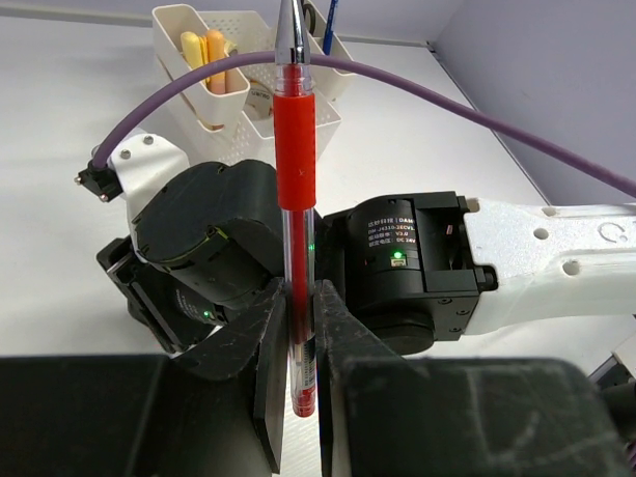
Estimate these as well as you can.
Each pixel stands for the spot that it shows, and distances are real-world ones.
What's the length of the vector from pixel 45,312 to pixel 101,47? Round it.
36 centimeters
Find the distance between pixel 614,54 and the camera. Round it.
69 centimeters
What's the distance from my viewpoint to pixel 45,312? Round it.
34 centimeters
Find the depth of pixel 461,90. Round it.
87 centimeters
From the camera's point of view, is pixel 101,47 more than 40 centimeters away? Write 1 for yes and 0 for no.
1
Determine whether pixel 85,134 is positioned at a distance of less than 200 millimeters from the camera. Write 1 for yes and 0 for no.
0
